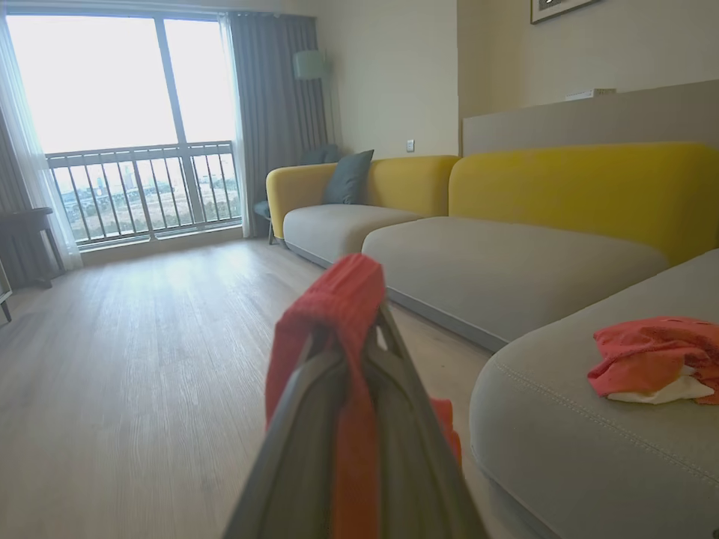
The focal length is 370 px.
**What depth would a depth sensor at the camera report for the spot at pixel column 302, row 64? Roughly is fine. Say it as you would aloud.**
three hundred thirty centimetres

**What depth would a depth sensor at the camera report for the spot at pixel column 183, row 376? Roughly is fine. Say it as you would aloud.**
one hundred thirty-five centimetres

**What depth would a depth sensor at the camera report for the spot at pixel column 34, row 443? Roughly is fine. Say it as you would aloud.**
one hundred six centimetres

